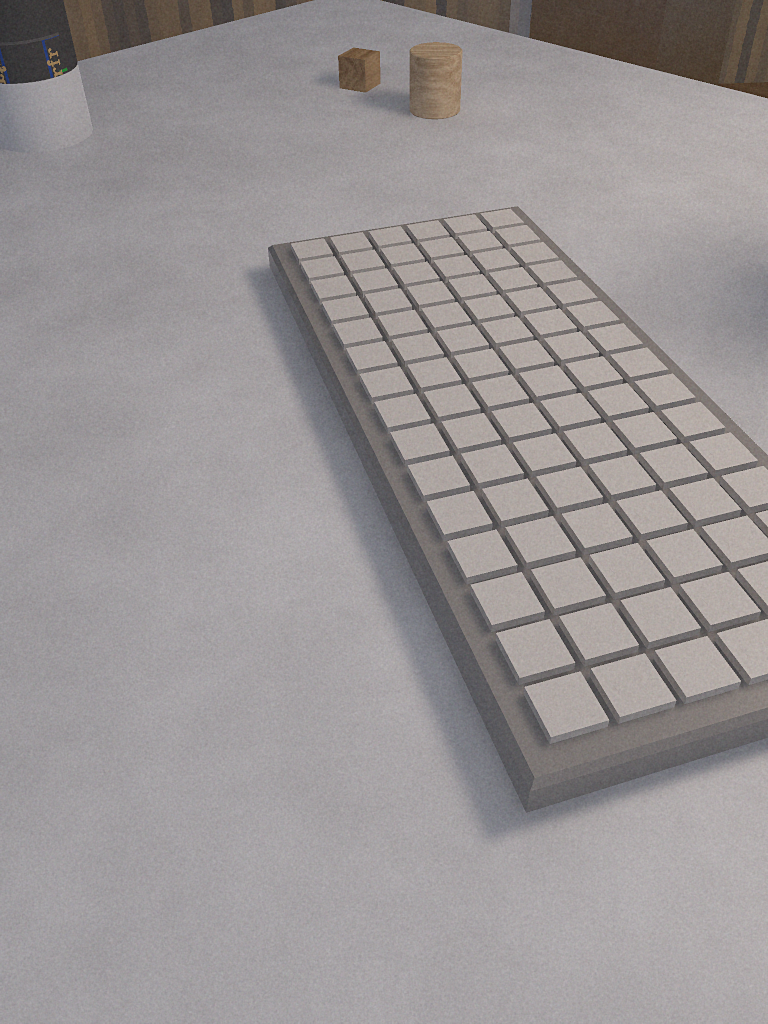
The z-distance from the camera to the block @ (359, 69) is 61.7 centimetres.
Ranking the surface at (762, 520) and the surface at (387, 28) by depth, the farther comes out as the surface at (387, 28).
The surface at (391, 71) lies at a distance from the keyboard @ (548, 494) of about 48.6 centimetres.
The keyboard @ (548, 494) has a depth from the camera of 29.0 centimetres.
In this photo, of the cylinder @ (435, 80) and the surface at (521, 352), the one closer to the camera is the surface at (521, 352).
As the crow flies, the block @ (359, 69) to the surface at (379, 819) is 54.4 centimetres.
The surface at (766, 363) sits 37.3 centimetres from the camera.
